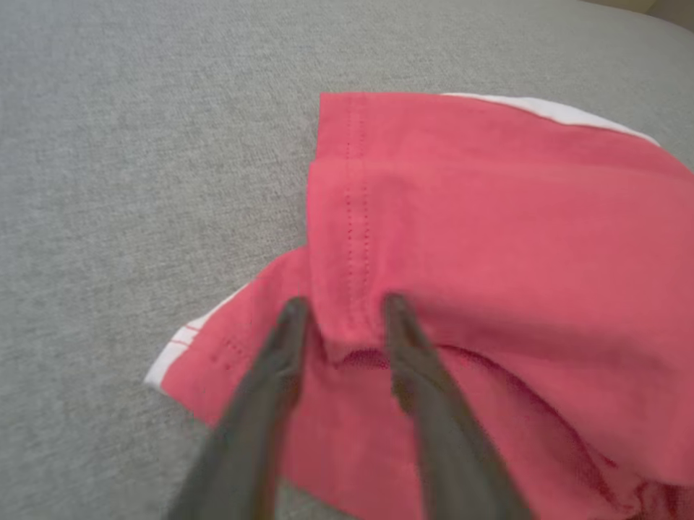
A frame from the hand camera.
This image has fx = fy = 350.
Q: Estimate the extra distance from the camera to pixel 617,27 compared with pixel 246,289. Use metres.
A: Estimated 0.220 meters.
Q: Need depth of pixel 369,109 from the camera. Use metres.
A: Approximately 0.148 meters.
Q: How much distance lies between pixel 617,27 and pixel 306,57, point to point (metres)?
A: Approximately 0.337 meters.
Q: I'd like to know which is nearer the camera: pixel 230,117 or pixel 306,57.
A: Pixel 230,117, I think.
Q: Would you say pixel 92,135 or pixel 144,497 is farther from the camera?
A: Pixel 92,135 is deeper.
